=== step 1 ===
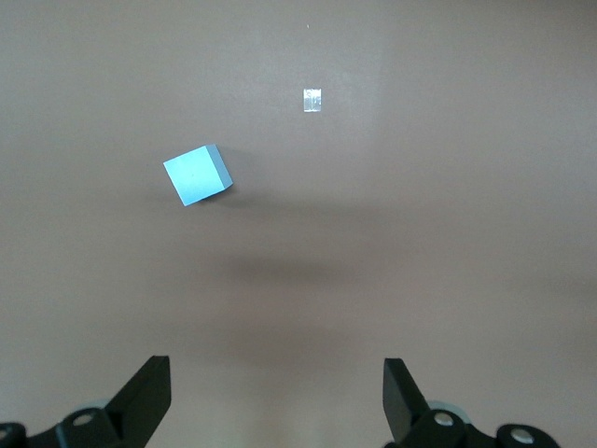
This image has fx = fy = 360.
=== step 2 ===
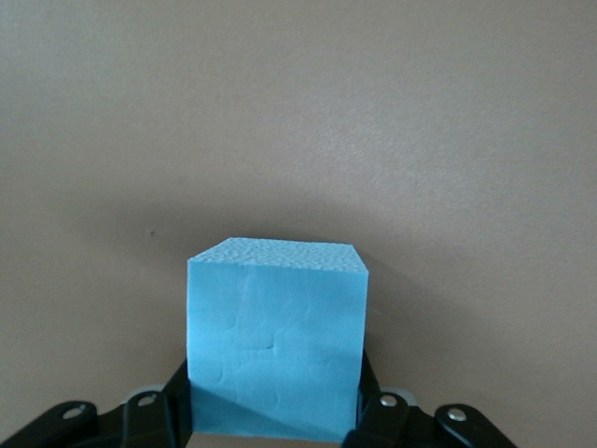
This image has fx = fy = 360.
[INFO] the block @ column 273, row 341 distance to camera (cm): 12.4
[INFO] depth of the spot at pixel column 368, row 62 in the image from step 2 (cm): 16.1
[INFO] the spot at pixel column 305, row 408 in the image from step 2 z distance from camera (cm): 12.6
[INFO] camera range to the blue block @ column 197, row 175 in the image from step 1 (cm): 46.8
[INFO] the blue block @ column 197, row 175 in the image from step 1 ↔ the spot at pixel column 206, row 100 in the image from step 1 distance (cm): 11.1
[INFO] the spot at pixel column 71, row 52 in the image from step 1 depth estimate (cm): 47.6
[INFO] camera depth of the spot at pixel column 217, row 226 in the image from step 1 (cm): 54.3
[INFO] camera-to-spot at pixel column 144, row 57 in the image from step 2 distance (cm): 17.0
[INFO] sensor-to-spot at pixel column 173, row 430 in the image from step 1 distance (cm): 64.1
